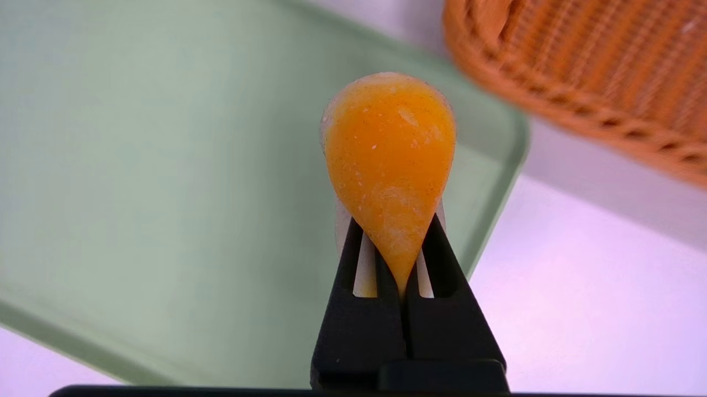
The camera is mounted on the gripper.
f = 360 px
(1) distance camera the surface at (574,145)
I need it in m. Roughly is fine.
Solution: approximately 0.23 m
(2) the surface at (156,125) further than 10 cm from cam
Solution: yes
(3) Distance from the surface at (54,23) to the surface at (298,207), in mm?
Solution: approximately 203 mm
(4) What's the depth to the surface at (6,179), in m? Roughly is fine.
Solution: approximately 0.24 m
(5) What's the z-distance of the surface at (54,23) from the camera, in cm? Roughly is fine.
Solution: approximately 24 cm
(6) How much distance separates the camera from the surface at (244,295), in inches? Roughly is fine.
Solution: approximately 9 in
